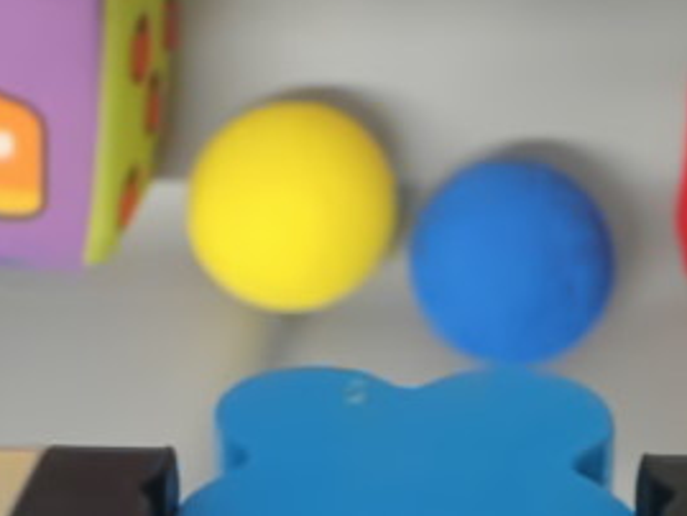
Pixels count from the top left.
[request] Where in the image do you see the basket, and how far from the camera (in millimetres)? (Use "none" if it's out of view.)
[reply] none
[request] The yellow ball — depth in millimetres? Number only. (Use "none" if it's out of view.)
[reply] 357
